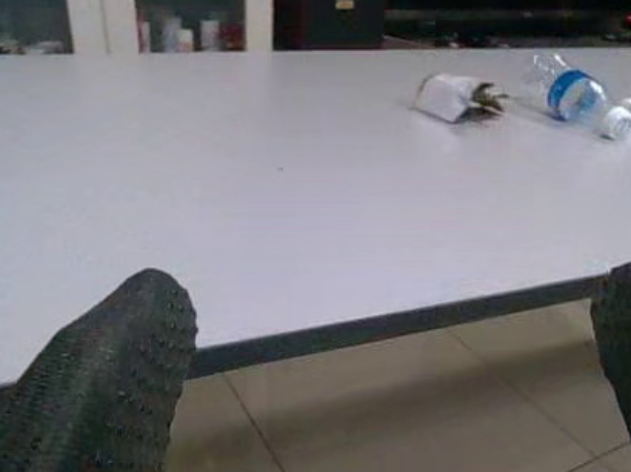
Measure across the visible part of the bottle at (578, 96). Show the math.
Physical span ≈ 4.9 cm
Edge pixels: (563, 120), (591, 78)
Apparent span = √((591 − 563)² + (120 − 78)²) = 50 px
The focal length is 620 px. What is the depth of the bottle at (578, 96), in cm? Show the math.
Distance = focal length × physical span / apparent span = 620 × 4.9 / 50 = 60.8 cm
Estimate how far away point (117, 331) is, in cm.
7.7
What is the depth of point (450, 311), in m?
0.331
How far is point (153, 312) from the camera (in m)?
0.085
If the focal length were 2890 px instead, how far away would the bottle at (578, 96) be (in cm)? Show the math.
Distance = focal length × physical span / apparent span = 2890 × 4.9 / 50 = 283.2 cm
